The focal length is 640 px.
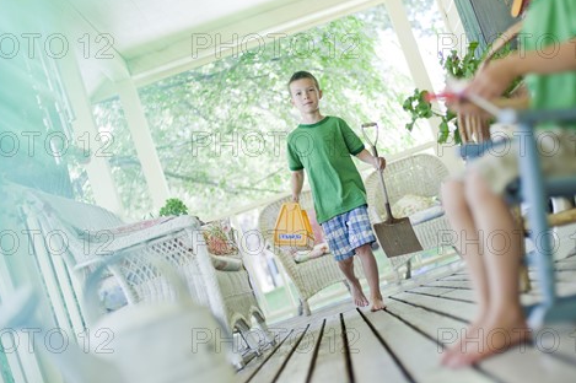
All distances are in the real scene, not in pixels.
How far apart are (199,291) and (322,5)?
483cm

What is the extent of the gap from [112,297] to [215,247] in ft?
2.47

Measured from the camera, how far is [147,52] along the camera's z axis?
6.76 metres

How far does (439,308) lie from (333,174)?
4.31 ft

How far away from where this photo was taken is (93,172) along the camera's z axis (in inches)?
218

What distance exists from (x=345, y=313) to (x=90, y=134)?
2800 mm

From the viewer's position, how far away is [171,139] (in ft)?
27.1

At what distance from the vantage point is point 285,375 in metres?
2.01

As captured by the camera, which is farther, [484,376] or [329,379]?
[329,379]

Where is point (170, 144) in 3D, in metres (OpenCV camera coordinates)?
(-1.51, -0.61, 8.29)

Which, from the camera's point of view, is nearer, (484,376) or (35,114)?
(484,376)

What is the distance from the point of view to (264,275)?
7.30m

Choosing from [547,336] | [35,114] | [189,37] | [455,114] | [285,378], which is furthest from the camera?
[189,37]

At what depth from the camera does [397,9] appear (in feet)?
22.1

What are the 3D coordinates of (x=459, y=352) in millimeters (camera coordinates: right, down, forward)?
(341, 321, 1272)

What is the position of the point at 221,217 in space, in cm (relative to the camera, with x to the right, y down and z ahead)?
(-63, 25, 617)

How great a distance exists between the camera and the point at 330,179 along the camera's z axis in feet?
11.4

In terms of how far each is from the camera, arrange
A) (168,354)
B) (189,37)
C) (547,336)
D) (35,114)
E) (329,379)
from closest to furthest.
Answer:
1. (168,354)
2. (547,336)
3. (329,379)
4. (35,114)
5. (189,37)

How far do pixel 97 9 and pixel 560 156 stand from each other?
5182mm

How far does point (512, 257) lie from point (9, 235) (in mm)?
2337

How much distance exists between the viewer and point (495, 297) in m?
1.20

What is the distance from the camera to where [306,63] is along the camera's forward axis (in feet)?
26.2

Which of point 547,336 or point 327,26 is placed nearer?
point 547,336
